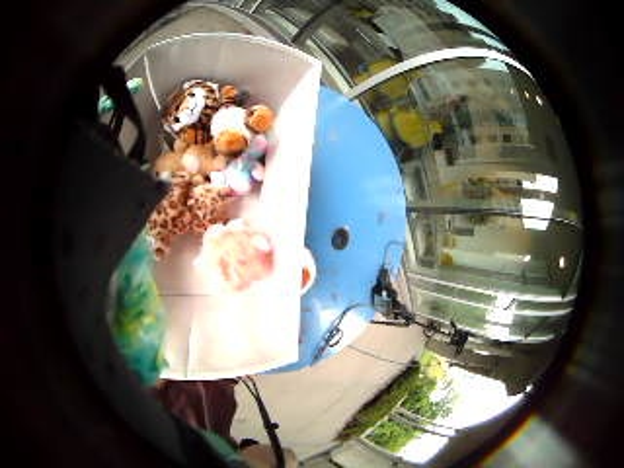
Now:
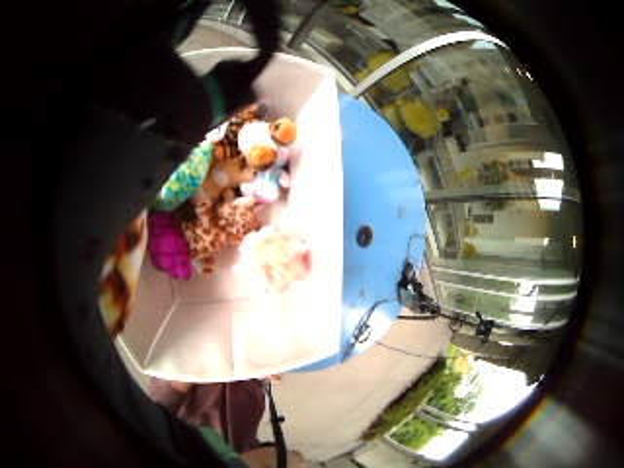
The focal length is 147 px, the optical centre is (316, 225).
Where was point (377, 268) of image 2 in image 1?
[349, 272]
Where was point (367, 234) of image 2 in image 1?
[344, 237]
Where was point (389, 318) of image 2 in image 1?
[361, 323]
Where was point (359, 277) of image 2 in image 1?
[333, 280]
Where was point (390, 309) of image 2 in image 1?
[363, 313]
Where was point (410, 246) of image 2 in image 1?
[387, 252]
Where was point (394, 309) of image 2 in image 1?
[367, 314]
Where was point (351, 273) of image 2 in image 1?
[321, 277]
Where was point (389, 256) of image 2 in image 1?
[364, 260]
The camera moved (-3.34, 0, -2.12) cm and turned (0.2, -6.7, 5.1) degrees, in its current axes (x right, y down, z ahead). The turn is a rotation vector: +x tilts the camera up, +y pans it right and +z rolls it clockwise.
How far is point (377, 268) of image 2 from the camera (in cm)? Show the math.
Same point in image 1: (349, 272)
Lens distortion: small
With the camera's turn undone = (349, 272) rotated by (-0.2, 6.7, -5.1) degrees = (372, 270)
Parallax in x = 372 - 377 = -5 px, too small to triangulate
Depth by eye ≈ 50.8 cm
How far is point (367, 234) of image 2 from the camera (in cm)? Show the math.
Same point in image 1: (344, 237)
Lens distortion: small
With the camera's turn undone = (344, 237) rotated by (-0.2, 6.7, -5.1) degrees = (363, 234)
Parallax in x = 363 - 367 = -4 px, too small to triangulate
Depth by eye ≈ 44.7 cm
